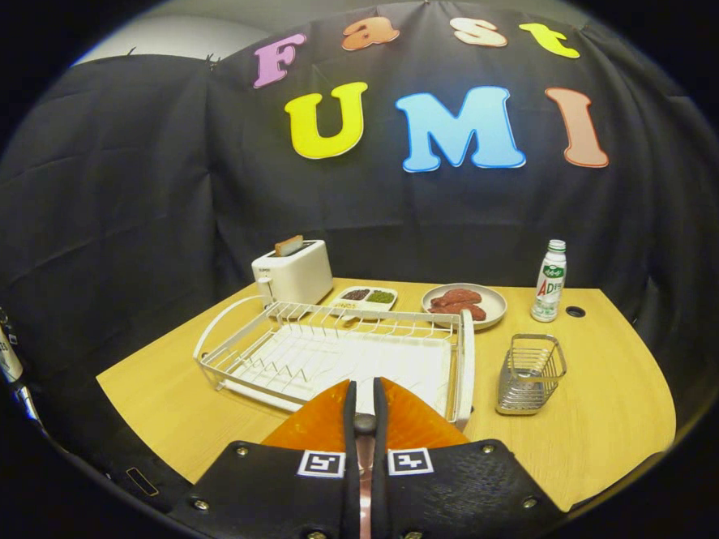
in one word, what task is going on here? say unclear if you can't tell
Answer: unclear
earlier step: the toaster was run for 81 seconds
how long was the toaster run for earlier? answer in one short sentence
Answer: it was run for 81 seconds.
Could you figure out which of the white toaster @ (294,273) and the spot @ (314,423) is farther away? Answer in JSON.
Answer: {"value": "white toaster"}
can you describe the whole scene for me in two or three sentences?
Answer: a light wooden table stands in front of black fabric with big colourful letters on it. on the table there's a white dish rack, a white toaster with bread sticking out, a divided dish, a round plate of reddish-brown food, a white bottle with a green cap and a small wire basket. the gripper's orange and black fingers show at the bottom.
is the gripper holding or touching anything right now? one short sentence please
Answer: there's a dark rounded shape between the fingers, but it's not clear if that's a held object or part of the gripper.
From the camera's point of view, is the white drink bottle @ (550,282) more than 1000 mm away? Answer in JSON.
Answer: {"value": false}
